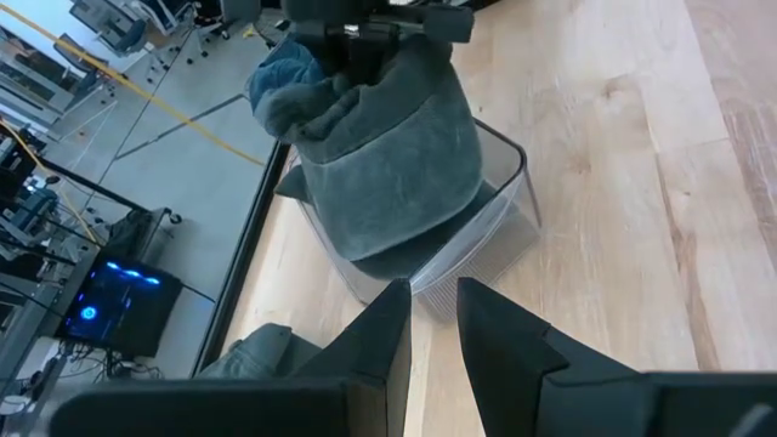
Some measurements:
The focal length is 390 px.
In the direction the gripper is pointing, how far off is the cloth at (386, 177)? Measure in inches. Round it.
About 6 inches, forward only.

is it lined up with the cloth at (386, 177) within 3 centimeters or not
Yes.

